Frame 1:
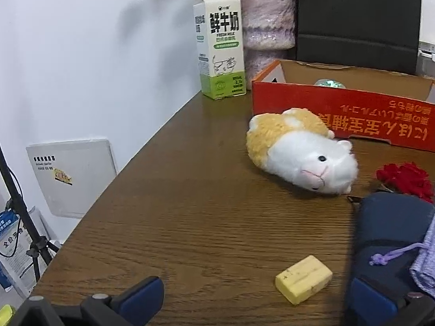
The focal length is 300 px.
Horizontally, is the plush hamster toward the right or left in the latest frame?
Right
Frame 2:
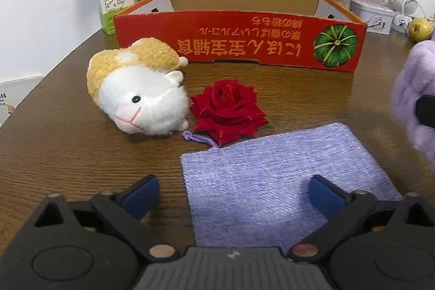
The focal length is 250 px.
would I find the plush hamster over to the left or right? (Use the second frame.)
Left
